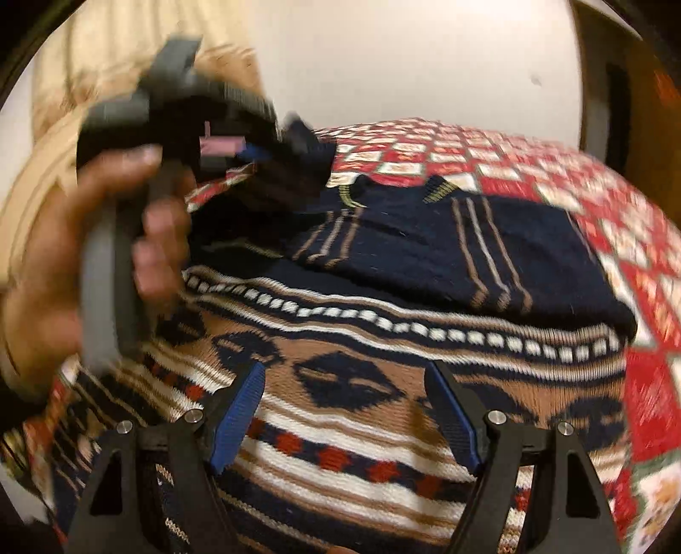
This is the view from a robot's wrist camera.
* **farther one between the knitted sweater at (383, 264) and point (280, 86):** point (280, 86)
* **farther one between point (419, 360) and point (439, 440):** point (419, 360)
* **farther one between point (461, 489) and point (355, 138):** point (355, 138)
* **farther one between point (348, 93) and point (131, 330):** point (348, 93)
